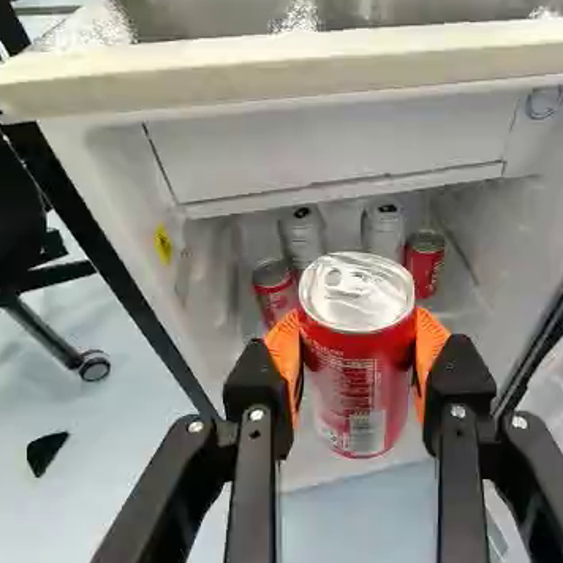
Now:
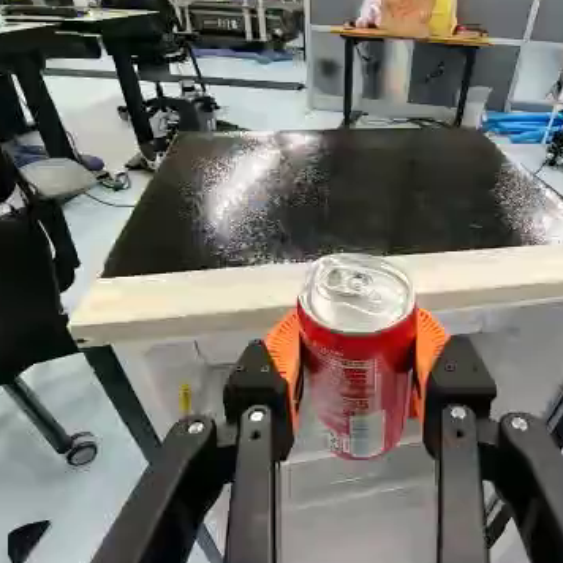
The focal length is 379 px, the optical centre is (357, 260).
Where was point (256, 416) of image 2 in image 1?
on the gripper
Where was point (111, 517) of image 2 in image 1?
[129, 426]
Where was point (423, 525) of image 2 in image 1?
hidden
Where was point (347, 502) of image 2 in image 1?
hidden
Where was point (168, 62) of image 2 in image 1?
out of view
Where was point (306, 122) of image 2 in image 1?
hidden
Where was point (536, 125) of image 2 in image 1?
hidden
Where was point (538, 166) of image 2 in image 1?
hidden
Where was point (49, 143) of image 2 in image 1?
hidden
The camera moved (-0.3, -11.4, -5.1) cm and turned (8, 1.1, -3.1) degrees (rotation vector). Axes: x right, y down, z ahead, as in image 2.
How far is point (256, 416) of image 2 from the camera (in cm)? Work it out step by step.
Same point in image 1: it moves with the camera, so can't triangulate
Depth ≈ 12.4 cm
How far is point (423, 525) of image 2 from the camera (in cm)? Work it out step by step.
Same point in image 1: hidden, so can't triangulate
Depth ≈ 76.6 cm
